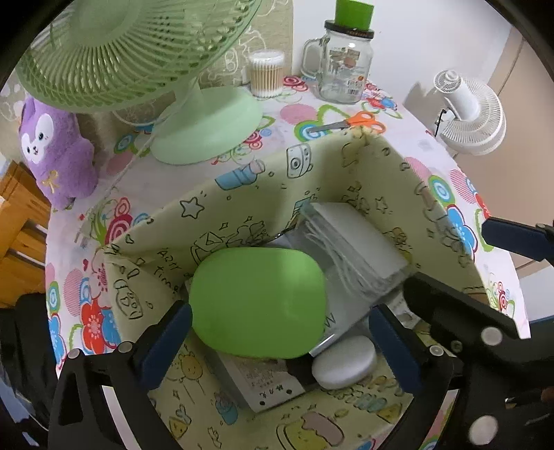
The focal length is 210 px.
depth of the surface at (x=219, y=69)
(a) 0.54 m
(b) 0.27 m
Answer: b
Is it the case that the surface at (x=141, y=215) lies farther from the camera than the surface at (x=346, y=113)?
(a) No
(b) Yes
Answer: a
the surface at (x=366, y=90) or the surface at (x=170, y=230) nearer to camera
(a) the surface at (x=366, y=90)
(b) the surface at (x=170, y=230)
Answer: b
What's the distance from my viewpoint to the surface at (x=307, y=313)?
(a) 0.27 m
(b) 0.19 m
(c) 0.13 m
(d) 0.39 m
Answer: c
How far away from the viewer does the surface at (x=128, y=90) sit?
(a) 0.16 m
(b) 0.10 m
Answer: b
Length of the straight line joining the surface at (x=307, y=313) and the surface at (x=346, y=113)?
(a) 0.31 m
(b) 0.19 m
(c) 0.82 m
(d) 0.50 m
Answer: a
